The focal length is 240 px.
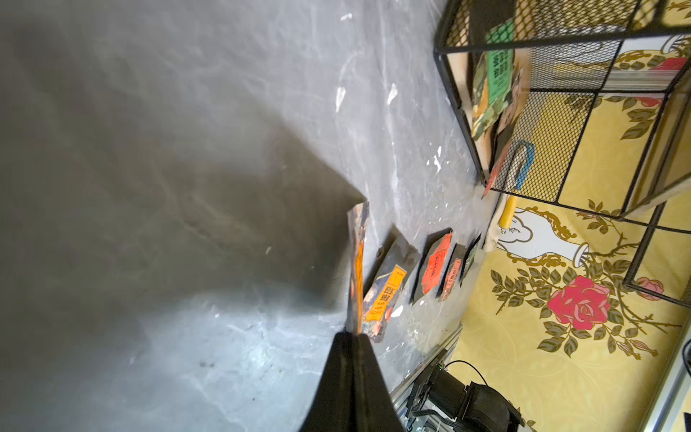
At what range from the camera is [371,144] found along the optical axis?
0.138 meters

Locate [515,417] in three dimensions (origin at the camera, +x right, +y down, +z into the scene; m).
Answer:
(0.288, 0.332, 0.409)

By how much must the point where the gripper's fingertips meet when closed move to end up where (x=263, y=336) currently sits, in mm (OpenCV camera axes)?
(-41, 7, 22)

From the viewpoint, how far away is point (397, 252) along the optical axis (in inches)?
7.67

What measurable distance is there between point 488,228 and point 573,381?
438mm

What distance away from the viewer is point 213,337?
9.7 centimetres

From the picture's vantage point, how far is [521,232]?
717 millimetres

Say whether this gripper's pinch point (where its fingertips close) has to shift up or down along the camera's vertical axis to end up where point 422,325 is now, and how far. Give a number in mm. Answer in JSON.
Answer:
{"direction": "down", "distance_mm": 110}

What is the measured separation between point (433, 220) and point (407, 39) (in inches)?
6.65

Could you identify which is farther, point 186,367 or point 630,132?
point 630,132

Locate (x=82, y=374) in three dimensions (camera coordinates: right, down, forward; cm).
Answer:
(-7.5, 4.4, 6.9)

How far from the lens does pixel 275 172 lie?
96 mm

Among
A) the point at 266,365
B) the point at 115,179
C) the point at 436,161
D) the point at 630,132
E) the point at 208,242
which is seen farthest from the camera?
the point at 630,132

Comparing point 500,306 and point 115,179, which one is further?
point 500,306

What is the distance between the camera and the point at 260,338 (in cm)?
11.6

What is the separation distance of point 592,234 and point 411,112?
0.769 meters

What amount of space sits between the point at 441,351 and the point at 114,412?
24.01 inches

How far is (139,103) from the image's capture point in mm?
61

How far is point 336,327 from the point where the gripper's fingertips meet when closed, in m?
0.079

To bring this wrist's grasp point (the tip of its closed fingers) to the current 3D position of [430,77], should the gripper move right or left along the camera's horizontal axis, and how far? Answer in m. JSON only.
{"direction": "right", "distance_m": 0.058}

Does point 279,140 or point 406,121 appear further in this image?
point 406,121

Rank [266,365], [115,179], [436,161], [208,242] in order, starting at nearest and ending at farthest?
1. [115,179]
2. [208,242]
3. [266,365]
4. [436,161]

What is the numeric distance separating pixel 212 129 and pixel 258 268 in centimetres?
5.5

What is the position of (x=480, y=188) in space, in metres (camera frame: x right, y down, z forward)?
(0.214, -0.033, 0.385)

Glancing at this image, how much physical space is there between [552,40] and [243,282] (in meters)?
0.179

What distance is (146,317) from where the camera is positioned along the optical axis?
0.076 meters

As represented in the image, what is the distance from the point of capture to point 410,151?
0.573 ft
